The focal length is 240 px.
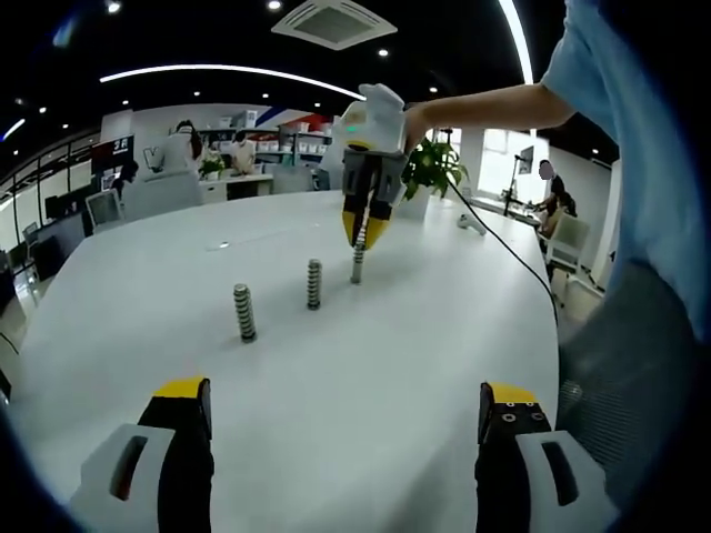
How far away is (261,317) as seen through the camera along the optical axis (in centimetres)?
24.3

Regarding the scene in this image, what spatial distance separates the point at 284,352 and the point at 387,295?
0.525 ft

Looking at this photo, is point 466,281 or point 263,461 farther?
point 466,281

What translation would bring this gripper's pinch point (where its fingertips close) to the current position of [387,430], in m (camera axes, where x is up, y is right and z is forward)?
(-0.051, 0.023, 0.023)

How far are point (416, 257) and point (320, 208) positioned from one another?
503 millimetres

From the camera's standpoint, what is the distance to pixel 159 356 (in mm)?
161

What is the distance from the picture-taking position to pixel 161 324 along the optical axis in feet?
0.66

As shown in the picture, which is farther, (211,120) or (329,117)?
(329,117)

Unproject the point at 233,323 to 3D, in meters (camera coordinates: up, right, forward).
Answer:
(-0.052, -0.125, 0.227)

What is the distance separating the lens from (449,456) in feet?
0.38

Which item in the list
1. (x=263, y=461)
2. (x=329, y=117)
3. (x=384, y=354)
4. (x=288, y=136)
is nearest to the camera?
(x=263, y=461)

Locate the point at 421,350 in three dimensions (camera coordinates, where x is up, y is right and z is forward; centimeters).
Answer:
(-7.5, 7.2, 21.8)

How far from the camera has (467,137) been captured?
14.320 feet

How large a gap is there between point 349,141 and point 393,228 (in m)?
0.46

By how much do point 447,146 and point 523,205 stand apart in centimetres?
263.9

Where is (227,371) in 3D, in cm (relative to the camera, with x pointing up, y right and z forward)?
(-8.2, -10.5, 16.9)

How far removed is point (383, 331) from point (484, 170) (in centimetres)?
568.6

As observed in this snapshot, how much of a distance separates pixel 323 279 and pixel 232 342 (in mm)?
167

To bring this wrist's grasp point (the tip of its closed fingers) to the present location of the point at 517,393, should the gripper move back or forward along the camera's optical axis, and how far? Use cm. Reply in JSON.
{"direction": "back", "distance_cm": 3.6}

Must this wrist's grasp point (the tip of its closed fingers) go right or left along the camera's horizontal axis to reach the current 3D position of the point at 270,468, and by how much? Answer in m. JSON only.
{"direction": "left", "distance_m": 0.053}

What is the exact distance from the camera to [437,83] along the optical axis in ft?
10.73

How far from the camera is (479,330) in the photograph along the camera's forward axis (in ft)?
0.82

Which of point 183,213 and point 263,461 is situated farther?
point 183,213

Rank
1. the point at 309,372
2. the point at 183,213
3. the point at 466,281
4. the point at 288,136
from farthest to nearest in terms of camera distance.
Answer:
the point at 288,136 > the point at 183,213 > the point at 466,281 > the point at 309,372

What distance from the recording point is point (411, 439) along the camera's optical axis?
0.432 ft

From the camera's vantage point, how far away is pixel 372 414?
15.1 centimetres

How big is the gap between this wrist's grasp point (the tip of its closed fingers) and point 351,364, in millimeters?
83
